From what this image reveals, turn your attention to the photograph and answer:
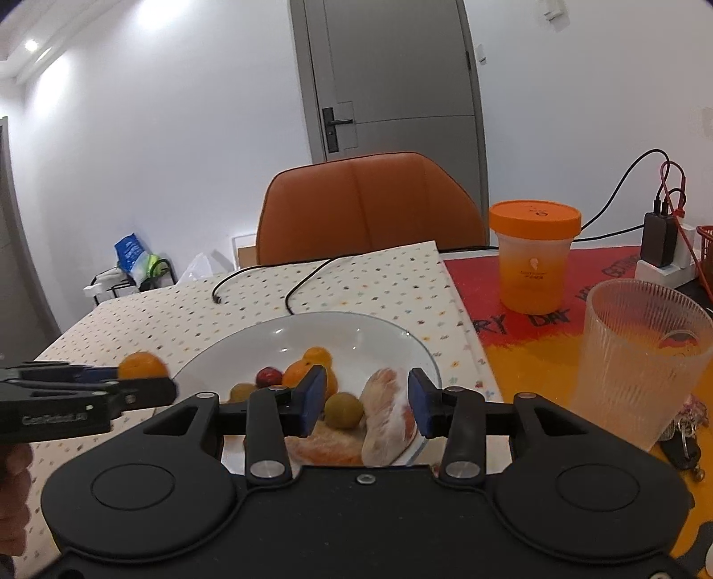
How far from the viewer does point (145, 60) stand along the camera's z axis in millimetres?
1263

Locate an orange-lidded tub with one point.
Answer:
[535,263]

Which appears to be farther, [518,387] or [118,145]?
[118,145]

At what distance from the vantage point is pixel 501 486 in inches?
1.93

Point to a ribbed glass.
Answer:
(642,356)

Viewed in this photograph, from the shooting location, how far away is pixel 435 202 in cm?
68.7

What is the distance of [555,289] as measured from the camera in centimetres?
30.9

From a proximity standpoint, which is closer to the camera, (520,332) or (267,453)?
(267,453)

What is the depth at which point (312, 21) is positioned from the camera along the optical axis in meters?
1.25

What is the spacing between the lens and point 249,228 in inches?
68.40

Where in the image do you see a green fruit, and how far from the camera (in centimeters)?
(343,410), 20.9 centimeters

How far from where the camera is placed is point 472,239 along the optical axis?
680 mm

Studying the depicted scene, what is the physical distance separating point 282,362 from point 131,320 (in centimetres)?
34.8

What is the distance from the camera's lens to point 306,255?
0.62m

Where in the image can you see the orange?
(141, 364)

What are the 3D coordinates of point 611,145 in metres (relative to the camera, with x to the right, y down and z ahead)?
(0.610, -0.372, 0.603)

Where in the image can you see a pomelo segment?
(388,410)

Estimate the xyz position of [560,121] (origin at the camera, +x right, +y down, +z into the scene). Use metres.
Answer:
(0.602, -0.536, 0.806)

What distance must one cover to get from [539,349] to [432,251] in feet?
0.88

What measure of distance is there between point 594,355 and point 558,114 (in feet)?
3.33

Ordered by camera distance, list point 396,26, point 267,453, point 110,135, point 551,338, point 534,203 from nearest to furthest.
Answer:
1. point 267,453
2. point 551,338
3. point 534,203
4. point 396,26
5. point 110,135

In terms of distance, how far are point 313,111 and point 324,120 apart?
7.7 cm
